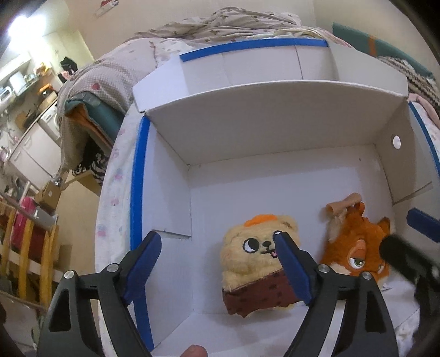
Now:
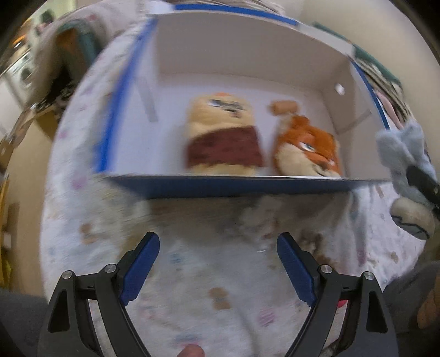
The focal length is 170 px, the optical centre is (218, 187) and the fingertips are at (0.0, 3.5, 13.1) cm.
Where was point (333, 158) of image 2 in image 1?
[383, 262]
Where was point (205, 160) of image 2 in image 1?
[241, 312]
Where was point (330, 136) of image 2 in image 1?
[385, 227]
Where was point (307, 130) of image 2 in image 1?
[359, 234]
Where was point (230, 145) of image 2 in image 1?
[266, 294]
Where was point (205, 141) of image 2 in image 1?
[240, 296]
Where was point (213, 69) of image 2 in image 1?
[246, 151]
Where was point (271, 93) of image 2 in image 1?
[321, 172]
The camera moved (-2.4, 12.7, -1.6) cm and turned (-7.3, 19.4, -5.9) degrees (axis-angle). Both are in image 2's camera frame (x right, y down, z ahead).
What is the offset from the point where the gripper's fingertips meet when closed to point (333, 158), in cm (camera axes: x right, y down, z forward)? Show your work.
In image 1: (383, 262)
Lens distortion: too large to triangulate
Depth ≈ 19.7 cm
Right of the camera ≈ 16.4 cm
Down from the camera ≈ -4.1 cm
Offset = (right, down, depth) - fingertips = (16.4, -4.1, 19.7) - (0.0, 3.5, 13.1) = (16.4, -7.6, 6.6) cm
If I closed now, would that point be between the fingertips? no
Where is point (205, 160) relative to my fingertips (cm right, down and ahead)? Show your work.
In image 1: (241, 312)
Lens distortion: too large to triangulate
Depth ≈ 15.6 cm
Right of the camera = (x - centre x) * depth / focal length = (205 - 218) * 15.6 / 170 = -1.2 cm
Down from the camera = (y - centre y) * depth / focal length = (160 - 187) * 15.6 / 170 = -2.5 cm
Offset = (right, down, depth) - fingertips = (-1.2, -2.5, 15.6) - (0.0, 3.5, 13.1) = (-1.2, -6.0, 2.5) cm
If I closed now, would that point be between the fingertips? no
